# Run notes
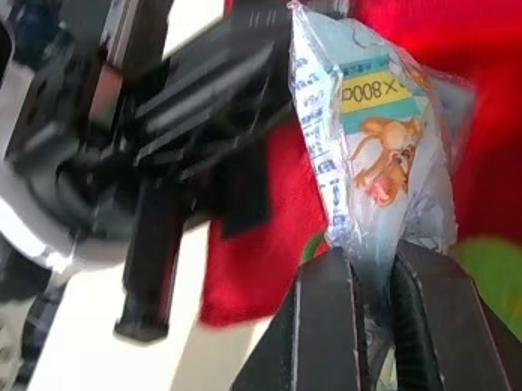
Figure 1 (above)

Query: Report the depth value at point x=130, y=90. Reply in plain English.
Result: Point x=130, y=90 is at a depth of 170 mm.
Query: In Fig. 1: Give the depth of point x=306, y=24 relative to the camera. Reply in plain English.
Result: The range from the camera to point x=306, y=24 is 109 mm.
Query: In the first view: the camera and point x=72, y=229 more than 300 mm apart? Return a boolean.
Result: false
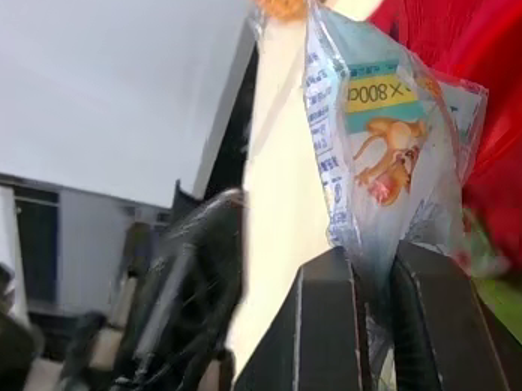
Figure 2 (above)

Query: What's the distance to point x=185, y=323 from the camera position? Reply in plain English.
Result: From where the picture was taken, point x=185, y=323 is about 184 mm away.
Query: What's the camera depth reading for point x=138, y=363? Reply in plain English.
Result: The z-distance from the camera to point x=138, y=363 is 194 mm.
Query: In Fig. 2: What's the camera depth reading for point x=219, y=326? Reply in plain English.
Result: Relative to the camera, point x=219, y=326 sits at a depth of 186 mm.
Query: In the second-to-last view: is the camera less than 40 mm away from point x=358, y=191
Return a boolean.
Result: false
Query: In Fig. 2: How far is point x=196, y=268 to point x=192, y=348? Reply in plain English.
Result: The 3D distance between point x=196, y=268 and point x=192, y=348 comes to 31 mm.
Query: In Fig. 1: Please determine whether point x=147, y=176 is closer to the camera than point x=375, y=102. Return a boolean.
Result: false
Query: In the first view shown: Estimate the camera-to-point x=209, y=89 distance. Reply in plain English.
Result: Relative to the camera, point x=209, y=89 sits at a depth of 147 mm.
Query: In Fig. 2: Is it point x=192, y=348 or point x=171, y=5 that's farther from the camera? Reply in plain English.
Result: Of point x=192, y=348 and point x=171, y=5, the one farther from the camera is point x=171, y=5.
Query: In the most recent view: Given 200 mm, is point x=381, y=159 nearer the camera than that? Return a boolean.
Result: true
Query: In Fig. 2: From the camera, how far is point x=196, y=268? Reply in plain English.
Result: Seen from the camera, point x=196, y=268 lies at a depth of 175 mm.
